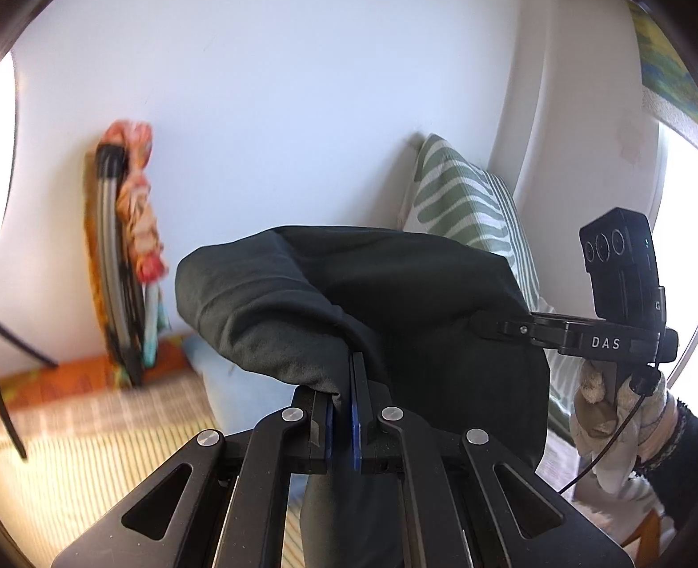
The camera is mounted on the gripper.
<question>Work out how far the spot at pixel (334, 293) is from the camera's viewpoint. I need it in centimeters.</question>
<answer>17 cm or so.</answer>
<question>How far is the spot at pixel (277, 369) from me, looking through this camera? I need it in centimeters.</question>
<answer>It's 10 cm away.</answer>
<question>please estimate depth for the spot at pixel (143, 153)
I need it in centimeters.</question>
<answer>Estimated at 20 cm.</answer>
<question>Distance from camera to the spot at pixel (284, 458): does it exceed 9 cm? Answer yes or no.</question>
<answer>no</answer>
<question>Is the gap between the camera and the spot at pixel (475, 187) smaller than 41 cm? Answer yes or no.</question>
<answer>no</answer>
